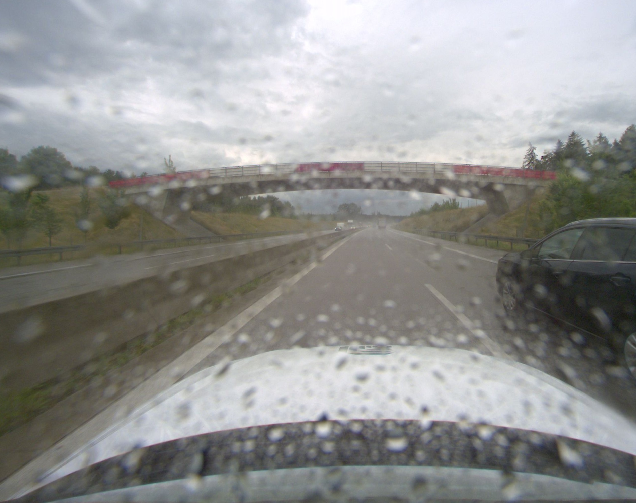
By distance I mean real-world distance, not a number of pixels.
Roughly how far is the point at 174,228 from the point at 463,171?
1324 inches

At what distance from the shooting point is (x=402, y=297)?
6527 mm

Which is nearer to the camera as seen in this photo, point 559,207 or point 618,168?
point 618,168

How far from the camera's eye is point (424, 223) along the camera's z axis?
141 feet

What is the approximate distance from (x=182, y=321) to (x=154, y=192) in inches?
1527

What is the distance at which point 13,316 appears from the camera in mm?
3661

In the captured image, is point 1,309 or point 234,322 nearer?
point 1,309

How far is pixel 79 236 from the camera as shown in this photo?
29.3 meters

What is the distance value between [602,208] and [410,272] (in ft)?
41.9

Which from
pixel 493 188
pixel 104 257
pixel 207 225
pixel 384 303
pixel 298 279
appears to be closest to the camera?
pixel 384 303

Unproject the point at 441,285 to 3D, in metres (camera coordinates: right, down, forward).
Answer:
(2.99, 0.81, 7.57)

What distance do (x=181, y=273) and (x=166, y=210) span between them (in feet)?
124

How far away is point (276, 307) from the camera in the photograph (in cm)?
635

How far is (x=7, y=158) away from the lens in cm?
3412

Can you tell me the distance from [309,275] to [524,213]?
2719 cm

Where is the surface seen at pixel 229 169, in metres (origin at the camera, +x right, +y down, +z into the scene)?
(-9.87, -9.34, 38.22)

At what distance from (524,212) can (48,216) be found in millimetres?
38369

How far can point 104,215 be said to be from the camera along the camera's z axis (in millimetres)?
33310

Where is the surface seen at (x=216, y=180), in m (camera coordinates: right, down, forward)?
(-11.33, -8.11, 38.24)

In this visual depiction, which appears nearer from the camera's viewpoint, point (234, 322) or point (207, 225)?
point (234, 322)

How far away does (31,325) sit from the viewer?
371 centimetres

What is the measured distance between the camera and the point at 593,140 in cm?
1501

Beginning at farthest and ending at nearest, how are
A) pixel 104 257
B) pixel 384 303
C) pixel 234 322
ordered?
pixel 104 257
pixel 384 303
pixel 234 322
